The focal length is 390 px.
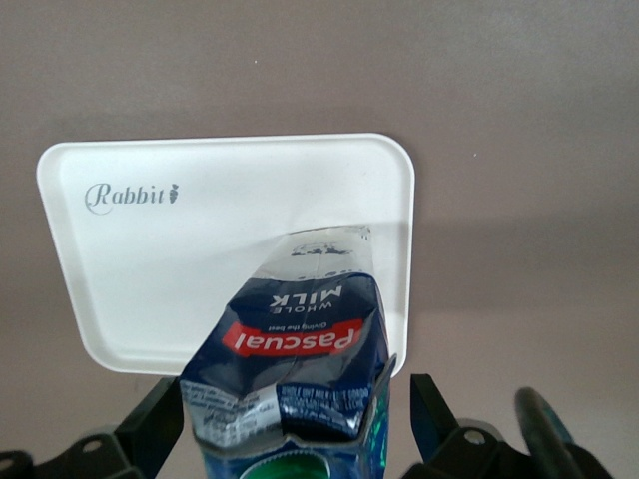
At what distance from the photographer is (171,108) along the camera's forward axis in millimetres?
295

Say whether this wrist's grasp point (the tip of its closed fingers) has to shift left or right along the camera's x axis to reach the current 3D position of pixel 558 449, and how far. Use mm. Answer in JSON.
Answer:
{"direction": "right", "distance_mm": 69}

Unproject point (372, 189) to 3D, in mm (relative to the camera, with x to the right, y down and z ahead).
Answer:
(39, -39, 294)

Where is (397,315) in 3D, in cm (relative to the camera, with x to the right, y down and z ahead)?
(6.4, 6.3, 32.8)

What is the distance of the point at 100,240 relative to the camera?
0.335 metres

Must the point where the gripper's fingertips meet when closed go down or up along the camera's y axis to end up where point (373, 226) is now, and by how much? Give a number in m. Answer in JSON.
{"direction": "up", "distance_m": 0.072}

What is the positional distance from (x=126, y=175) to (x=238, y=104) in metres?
0.111

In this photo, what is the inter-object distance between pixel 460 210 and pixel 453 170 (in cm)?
3.2

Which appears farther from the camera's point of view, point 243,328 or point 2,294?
point 2,294

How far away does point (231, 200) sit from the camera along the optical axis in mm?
310

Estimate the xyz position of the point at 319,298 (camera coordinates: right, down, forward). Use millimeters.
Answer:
(-1, 27, 181)

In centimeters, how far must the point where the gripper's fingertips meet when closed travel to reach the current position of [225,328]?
3.8

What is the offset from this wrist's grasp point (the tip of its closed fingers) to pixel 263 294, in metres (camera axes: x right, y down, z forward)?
(-0.018, -0.033, 0.027)

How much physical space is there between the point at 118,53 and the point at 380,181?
219 mm

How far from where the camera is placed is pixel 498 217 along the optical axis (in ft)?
0.976

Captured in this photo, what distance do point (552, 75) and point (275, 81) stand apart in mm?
192

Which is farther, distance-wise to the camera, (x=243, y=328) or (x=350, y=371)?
(x=243, y=328)

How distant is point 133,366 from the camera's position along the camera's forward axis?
0.373 m

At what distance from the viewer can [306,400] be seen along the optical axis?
12.0 cm

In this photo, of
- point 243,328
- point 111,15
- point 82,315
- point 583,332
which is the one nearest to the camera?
point 243,328

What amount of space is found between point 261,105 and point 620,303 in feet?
1.070

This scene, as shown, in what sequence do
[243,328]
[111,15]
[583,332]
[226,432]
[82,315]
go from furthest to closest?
[82,315] > [583,332] > [111,15] > [243,328] > [226,432]

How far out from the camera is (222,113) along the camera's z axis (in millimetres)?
293

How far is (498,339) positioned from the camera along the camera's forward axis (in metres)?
0.333

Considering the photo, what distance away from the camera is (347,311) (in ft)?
0.548

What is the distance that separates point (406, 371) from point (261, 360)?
0.817 ft

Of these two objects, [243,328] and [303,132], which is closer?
[243,328]
